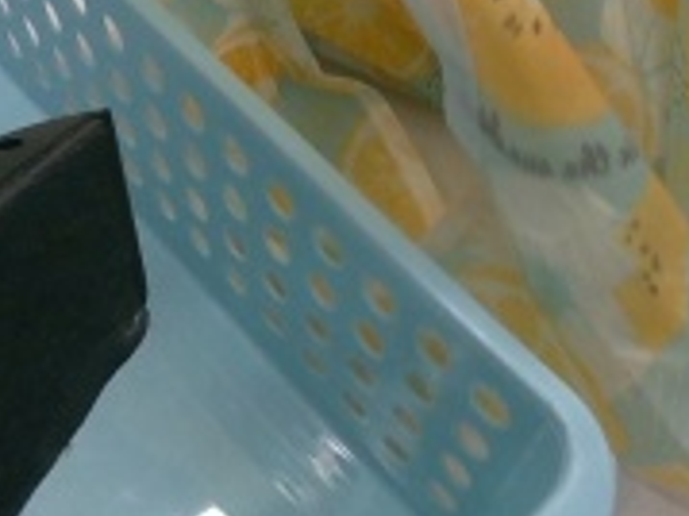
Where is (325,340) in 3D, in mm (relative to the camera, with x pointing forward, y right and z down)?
(194, -3, 19)

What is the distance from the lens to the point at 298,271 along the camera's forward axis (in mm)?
186

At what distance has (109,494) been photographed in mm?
208

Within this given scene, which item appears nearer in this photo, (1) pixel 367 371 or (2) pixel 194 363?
(1) pixel 367 371

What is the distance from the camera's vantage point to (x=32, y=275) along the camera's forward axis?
0.251 feet

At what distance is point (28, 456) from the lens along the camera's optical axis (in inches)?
3.01

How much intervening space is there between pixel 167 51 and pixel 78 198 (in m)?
0.107

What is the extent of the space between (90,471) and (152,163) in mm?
75

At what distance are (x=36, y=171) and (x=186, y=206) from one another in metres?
0.140

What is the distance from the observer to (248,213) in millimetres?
190

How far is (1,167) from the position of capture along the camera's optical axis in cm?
7.8

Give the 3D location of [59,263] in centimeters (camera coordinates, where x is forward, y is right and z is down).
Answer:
(8.0, -2.5, 0.0)

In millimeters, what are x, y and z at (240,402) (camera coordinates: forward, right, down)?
(221, -25, 36)

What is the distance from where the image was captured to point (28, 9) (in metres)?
0.234

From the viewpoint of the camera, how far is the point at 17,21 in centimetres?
24.6

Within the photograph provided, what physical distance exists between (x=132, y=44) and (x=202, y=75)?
0.028 metres

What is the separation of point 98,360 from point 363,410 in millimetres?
119

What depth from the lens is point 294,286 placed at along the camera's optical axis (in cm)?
19.1
